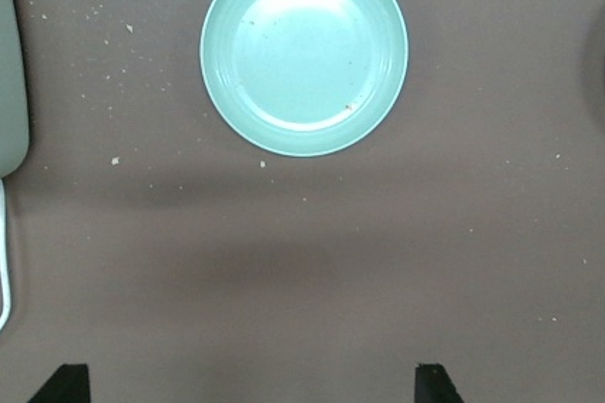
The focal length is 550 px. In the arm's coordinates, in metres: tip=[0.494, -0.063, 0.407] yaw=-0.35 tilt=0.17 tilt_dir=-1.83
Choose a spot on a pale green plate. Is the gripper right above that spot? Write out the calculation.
Pale green plate: at (305, 49)
Where the gripper would land: (272, 126)
Error right in the image ≈ 0.034 m
Error up in the image ≈ 0.075 m
Image right, in the arm's axes = (cos(yaw), sin(yaw)) = (cos(-0.35), sin(-0.35)) = (0.939, -0.343)
Image up, in the arm's axes = (-sin(yaw), cos(yaw)) = (0.343, 0.939)
Move = error right × image right + error up × image up = 0.034 × (0.939, -0.343) + 0.075 × (0.343, 0.939) = (0.058, 0.059) m
Target = tip + move = (0.494, -0.063) + (0.058, 0.059) = (0.552, -0.004) m
Length of the move = √(0.058² + 0.059²) = 0.083 m
Lined up (within 0.02 m)? 0.083 ≥ 0.02, so no
